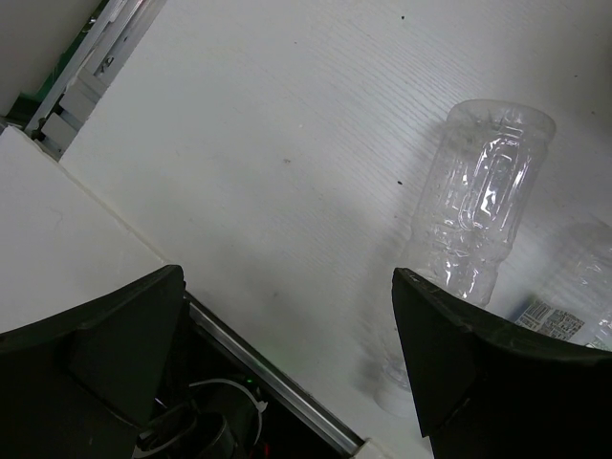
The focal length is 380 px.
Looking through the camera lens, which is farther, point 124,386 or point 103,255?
point 103,255

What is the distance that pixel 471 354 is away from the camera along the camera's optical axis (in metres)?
0.081

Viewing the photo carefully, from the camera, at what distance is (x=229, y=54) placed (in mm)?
291

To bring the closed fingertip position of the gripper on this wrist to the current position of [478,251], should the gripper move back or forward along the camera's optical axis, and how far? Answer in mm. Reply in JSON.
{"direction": "forward", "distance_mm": 78}

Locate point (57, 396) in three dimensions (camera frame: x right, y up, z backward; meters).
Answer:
(-0.048, -0.032, -0.073)

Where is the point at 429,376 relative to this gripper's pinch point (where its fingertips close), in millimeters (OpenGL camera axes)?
(43, -24, 43)

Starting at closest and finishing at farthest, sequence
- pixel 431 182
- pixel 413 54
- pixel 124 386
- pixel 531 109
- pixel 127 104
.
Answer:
pixel 124 386 < pixel 531 109 < pixel 431 182 < pixel 413 54 < pixel 127 104

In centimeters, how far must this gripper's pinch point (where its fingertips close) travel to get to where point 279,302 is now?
15.6

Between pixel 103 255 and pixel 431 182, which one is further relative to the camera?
pixel 103 255

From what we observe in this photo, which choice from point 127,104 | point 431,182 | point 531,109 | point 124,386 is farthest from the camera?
point 127,104

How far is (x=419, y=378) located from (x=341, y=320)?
0.595 feet

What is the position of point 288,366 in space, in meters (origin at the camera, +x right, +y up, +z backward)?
(-0.008, -0.108, -0.304)

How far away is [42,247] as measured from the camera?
1.044 feet

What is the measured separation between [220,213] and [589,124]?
27.6cm

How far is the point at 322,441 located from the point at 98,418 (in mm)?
253

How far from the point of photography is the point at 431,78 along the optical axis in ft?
0.892

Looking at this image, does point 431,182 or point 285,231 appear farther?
point 285,231

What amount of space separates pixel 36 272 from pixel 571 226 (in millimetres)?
427

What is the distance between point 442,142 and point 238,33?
175mm

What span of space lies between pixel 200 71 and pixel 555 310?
0.306 meters

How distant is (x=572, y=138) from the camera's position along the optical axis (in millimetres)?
263

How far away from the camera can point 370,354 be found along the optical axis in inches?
11.56

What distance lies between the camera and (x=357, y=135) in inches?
11.11

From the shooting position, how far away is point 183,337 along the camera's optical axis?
1.006ft

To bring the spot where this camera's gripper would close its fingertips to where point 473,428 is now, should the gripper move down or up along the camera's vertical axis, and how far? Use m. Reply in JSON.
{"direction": "down", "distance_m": 0.025}

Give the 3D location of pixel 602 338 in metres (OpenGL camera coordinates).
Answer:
(0.174, -0.061, -0.213)

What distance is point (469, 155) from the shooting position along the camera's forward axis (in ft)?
0.745
